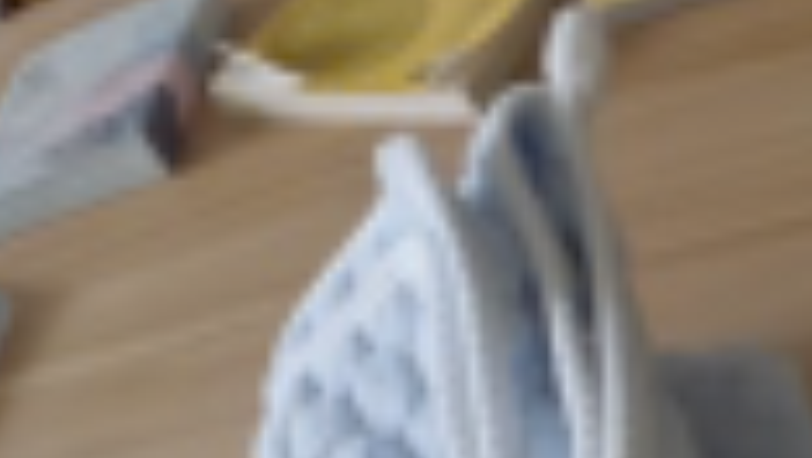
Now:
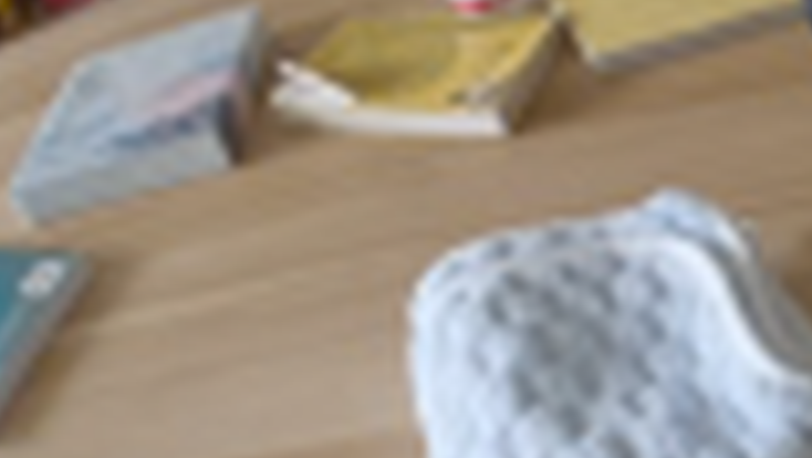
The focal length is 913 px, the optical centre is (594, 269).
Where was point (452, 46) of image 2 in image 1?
[424, 7]
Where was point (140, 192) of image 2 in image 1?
[76, 208]
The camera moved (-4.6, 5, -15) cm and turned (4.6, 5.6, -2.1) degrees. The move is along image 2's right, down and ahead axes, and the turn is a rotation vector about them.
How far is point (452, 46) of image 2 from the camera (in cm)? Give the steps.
Match in image 1: (424, 7)
Lens distortion: too large to triangulate
Estimated depth ≈ 71.2 cm
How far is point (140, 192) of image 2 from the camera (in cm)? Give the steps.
Match in image 1: (76, 208)
Lens distortion: too large to triangulate
Estimated depth ≈ 68.1 cm
